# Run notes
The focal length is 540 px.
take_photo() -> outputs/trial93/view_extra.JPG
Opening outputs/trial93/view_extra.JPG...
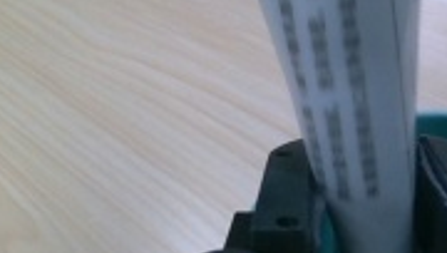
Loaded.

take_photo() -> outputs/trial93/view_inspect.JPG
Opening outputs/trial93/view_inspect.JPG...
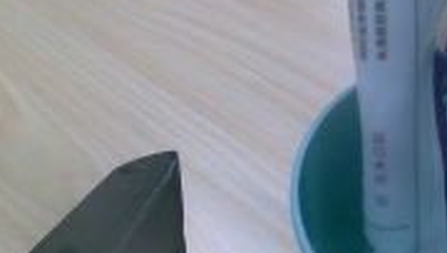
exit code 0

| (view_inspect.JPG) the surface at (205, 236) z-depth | 9.4 inches. |
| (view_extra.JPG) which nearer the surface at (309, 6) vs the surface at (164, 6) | The surface at (309, 6). |
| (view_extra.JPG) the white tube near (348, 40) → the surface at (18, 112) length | 11.2 inches. |
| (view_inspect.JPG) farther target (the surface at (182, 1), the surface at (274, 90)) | The surface at (182, 1). |
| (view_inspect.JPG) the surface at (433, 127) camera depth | 4.5 inches. |
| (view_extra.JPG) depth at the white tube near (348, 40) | 2.8 inches. |
